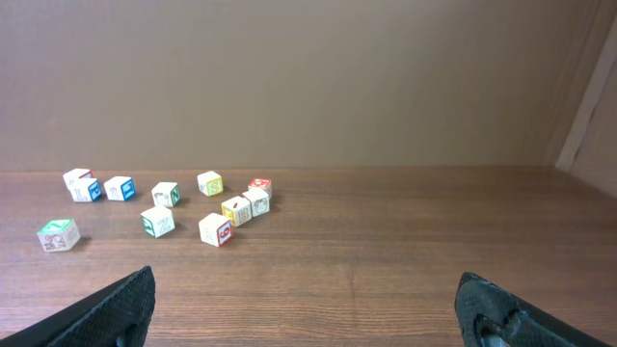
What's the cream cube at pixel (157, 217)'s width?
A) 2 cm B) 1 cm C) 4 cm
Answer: C) 4 cm
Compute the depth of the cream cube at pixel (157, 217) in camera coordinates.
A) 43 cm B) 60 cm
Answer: A) 43 cm
